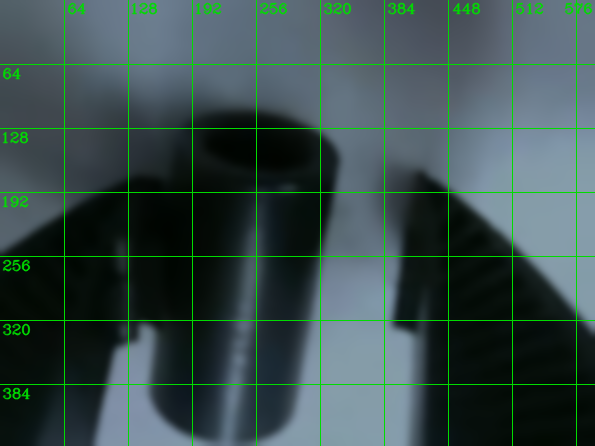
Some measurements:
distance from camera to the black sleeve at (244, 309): 5 inches
